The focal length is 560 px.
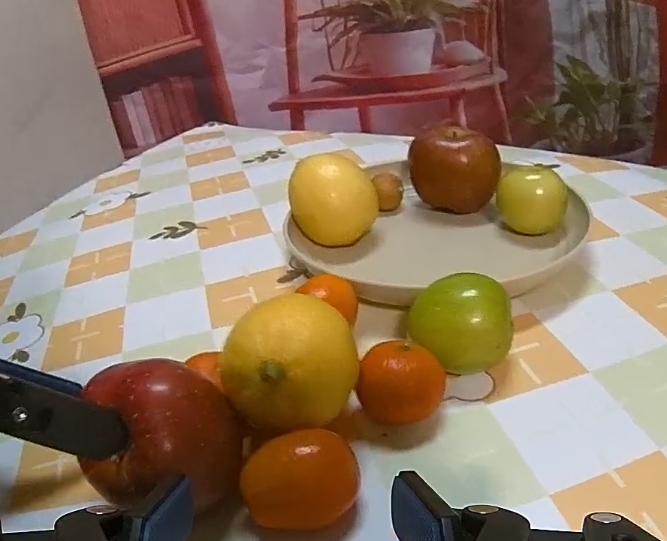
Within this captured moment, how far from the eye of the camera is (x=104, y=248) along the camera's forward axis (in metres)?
0.441

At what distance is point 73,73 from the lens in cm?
113.2

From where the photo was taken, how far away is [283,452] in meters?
0.181

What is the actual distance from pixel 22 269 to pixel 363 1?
746mm

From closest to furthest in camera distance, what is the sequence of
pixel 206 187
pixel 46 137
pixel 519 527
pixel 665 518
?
pixel 519 527, pixel 665 518, pixel 206 187, pixel 46 137

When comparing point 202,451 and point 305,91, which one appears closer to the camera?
point 202,451

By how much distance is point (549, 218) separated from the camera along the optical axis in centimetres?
33.3

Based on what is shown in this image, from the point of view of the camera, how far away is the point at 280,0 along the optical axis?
88.5cm

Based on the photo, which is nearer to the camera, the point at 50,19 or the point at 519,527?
the point at 519,527

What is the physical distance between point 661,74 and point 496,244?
3.463 ft

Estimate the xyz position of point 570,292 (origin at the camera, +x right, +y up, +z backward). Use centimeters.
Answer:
(13.4, -0.9, -29.7)

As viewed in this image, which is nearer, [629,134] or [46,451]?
[46,451]

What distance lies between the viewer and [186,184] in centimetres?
54.6

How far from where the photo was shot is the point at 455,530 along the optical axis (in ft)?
0.313

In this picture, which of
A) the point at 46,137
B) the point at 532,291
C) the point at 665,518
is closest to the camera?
the point at 665,518

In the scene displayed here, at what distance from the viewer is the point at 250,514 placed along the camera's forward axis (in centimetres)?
18.2

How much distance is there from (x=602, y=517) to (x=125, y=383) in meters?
0.158

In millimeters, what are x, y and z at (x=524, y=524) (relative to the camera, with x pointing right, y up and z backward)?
(35, -44, -88)

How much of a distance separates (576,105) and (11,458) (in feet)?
3.838

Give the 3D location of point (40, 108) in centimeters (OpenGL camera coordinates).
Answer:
(-66.7, 40.2, -114.7)

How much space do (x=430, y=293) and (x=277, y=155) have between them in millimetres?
382

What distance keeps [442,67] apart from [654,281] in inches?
31.47

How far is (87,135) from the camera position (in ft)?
3.943
